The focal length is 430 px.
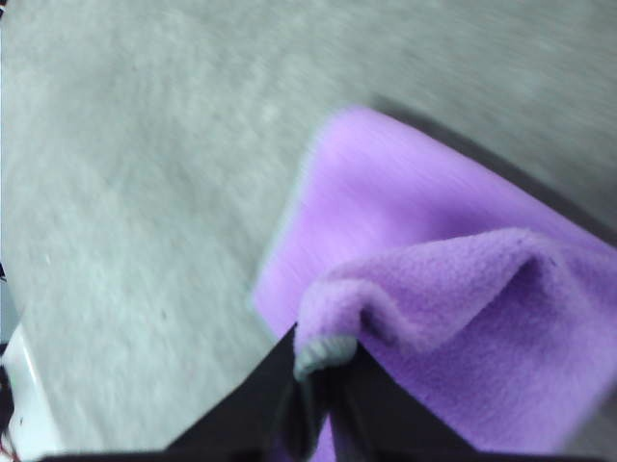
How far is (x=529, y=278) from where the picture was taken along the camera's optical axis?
127 millimetres

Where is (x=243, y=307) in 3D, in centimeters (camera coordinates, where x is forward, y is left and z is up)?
(22.6, 3.8, -4.0)

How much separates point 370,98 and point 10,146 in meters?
0.437

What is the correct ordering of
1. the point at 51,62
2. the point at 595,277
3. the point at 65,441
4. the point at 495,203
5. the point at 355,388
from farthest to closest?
the point at 51,62, the point at 65,441, the point at 495,203, the point at 595,277, the point at 355,388

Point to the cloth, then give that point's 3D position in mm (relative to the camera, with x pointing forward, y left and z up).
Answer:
[434, 289], at (114, -31, -16)

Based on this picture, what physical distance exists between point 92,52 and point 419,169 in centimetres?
33.0

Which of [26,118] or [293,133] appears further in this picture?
[26,118]

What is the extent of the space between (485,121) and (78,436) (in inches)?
13.14

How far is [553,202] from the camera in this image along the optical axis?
14.4cm

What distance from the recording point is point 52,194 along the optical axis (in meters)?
0.382

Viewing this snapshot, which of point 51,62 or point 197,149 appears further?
point 51,62

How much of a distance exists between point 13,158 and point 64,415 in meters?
0.272

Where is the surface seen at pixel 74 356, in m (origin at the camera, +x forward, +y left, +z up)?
(0.327, 0.181, -0.095)

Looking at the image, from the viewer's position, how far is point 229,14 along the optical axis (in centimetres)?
25.9

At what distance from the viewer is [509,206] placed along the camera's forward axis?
5.60 inches

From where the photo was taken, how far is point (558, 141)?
14.5cm

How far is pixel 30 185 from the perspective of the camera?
0.413 m

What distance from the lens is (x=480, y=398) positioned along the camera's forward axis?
0.441ft
